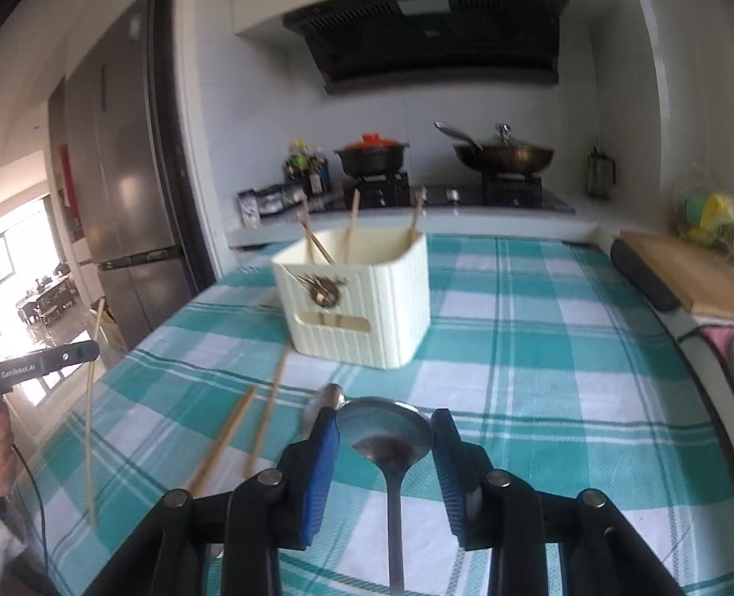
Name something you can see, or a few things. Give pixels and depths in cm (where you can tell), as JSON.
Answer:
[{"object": "pot", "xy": [373, 156], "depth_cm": 95.5}, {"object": "holder", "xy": [358, 303], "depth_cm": 33.0}, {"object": "wooden cutting board", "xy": [701, 282]}, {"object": "metal spoon", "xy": [387, 432], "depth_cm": 12.3}]

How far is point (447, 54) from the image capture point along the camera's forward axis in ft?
2.893

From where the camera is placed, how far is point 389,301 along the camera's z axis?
320mm

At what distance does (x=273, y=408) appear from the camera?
0.325 meters

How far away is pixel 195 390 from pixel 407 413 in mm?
346

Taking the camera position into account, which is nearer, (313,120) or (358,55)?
(358,55)

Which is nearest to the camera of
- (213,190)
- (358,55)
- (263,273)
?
(263,273)

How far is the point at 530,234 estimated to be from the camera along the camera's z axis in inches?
26.81

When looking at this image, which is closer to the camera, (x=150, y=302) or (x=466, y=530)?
(x=466, y=530)

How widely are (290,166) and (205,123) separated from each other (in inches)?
17.85

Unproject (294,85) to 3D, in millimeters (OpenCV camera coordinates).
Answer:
(-333, -958, 1206)

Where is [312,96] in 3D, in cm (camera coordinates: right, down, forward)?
(-24.7, -88.8, 121.2)

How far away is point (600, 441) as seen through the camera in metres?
0.215

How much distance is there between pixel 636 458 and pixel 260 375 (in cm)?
42.3

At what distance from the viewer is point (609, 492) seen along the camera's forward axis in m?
0.168

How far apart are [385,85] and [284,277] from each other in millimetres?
1149

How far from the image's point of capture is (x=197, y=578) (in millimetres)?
40

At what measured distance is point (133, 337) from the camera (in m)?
1.370
